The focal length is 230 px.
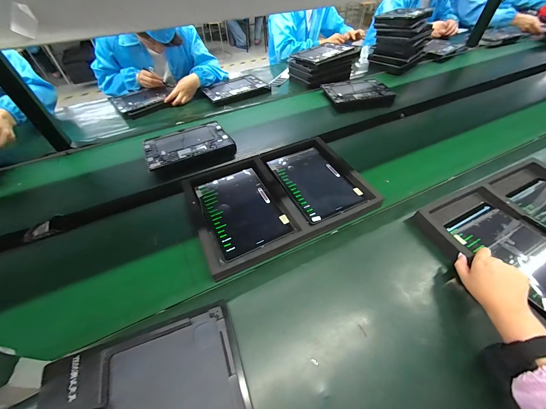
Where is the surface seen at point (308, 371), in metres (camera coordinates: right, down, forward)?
(0.057, 0.272, 0.382)

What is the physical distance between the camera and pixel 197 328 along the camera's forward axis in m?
0.392

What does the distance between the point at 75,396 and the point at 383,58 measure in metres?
1.496

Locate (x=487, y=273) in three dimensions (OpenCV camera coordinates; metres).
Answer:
(0.350, 0.113, 0.383)

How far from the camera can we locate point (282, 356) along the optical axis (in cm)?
39.4

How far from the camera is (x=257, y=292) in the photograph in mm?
451

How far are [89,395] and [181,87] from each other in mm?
959

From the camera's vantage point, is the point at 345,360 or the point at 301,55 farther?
the point at 301,55

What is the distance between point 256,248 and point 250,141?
425mm

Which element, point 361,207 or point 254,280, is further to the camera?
point 361,207

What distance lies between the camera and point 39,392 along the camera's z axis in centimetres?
35.0

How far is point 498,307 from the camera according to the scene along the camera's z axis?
1.164 feet

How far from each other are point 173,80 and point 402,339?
4.153 feet

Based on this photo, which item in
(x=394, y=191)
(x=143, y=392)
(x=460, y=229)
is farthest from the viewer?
(x=394, y=191)

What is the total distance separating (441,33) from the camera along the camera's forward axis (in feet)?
4.576

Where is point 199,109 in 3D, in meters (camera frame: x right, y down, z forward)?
(-0.297, -0.383, 0.945)

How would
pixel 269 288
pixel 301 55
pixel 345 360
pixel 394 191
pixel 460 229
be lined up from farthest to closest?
pixel 301 55
pixel 394 191
pixel 460 229
pixel 269 288
pixel 345 360

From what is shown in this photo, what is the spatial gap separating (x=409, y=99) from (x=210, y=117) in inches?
44.07

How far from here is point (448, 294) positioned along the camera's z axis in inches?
18.12

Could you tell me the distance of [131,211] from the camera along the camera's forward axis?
60.9 centimetres

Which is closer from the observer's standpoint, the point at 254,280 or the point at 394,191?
the point at 254,280

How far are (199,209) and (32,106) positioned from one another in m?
0.602

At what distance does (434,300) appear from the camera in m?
0.452
